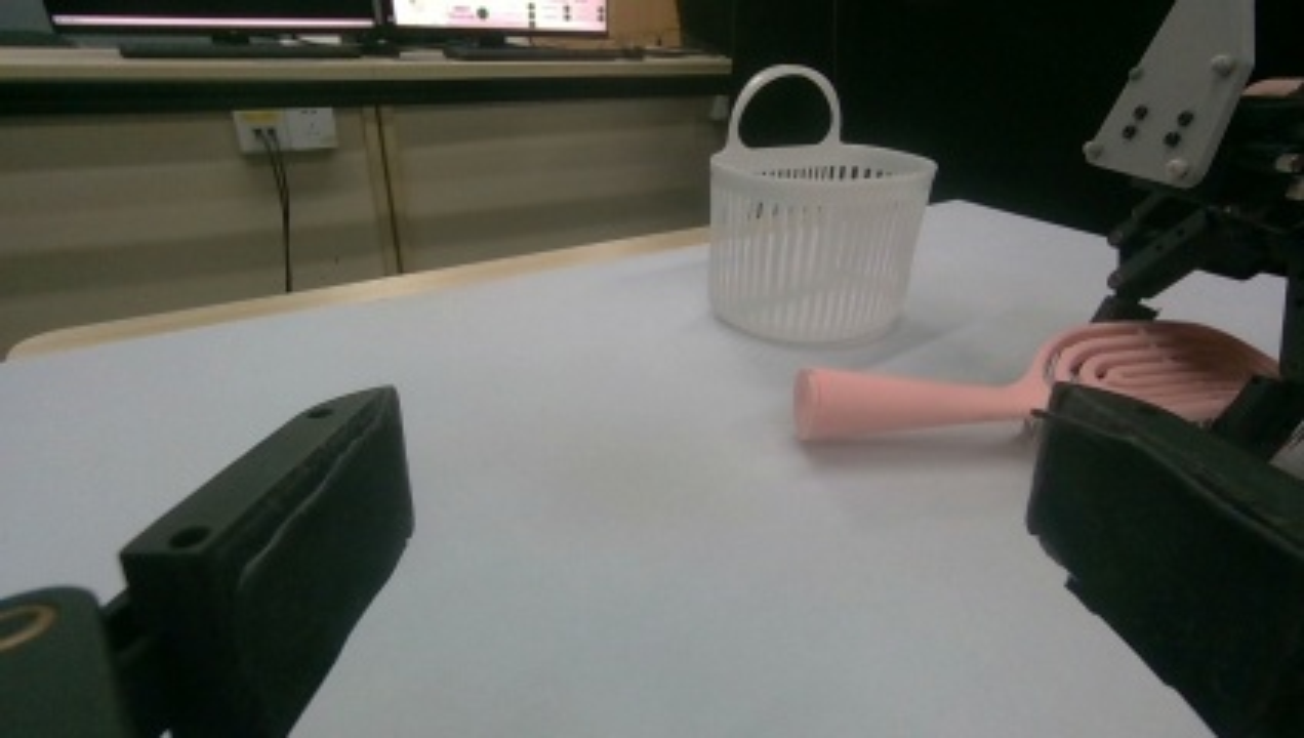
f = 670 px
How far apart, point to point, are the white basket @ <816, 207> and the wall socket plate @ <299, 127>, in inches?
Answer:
49.2in.
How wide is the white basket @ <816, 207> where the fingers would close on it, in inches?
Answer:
4.7in.
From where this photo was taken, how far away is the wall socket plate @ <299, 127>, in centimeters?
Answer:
125.9cm.
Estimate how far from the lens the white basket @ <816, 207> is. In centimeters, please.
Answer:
33.6cm.
